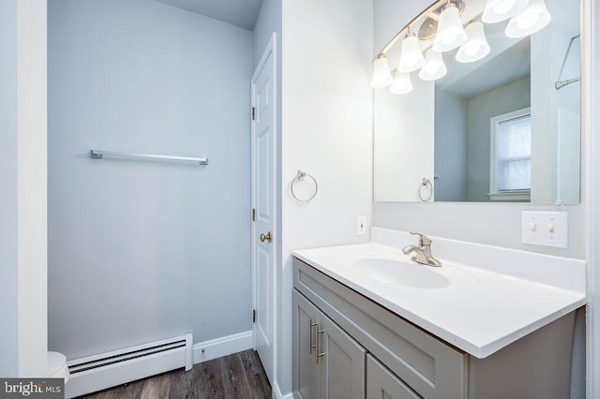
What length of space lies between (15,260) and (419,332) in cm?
134

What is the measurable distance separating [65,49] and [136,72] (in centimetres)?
34

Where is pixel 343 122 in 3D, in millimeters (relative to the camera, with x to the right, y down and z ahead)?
(255, -453, 1361)

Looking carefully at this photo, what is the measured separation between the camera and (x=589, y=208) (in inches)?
26.3

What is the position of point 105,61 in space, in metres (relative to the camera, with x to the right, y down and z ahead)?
(-1.19, -0.84, 1.42)

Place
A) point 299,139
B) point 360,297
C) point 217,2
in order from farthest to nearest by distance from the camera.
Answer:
point 217,2 > point 299,139 > point 360,297

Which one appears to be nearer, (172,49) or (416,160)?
(416,160)

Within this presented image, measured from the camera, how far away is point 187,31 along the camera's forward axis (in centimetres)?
161

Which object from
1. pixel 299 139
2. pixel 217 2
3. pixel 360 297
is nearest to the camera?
pixel 360 297

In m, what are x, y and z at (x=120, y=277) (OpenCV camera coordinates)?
(-1.12, 0.49, 1.46)

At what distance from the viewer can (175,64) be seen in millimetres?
1583

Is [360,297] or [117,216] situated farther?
[117,216]

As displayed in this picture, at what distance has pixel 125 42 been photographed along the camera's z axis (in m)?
1.47

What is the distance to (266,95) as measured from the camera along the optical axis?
4.72 ft

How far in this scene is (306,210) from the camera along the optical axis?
1261 millimetres

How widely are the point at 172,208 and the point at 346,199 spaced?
3.82 ft

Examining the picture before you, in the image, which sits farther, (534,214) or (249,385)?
(249,385)

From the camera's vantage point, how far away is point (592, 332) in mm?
645

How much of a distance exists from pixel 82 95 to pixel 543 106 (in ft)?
7.20

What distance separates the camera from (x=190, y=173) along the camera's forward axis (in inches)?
63.9

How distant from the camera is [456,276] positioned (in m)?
0.85

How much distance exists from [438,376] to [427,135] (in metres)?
1.08

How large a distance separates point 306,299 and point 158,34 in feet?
6.23
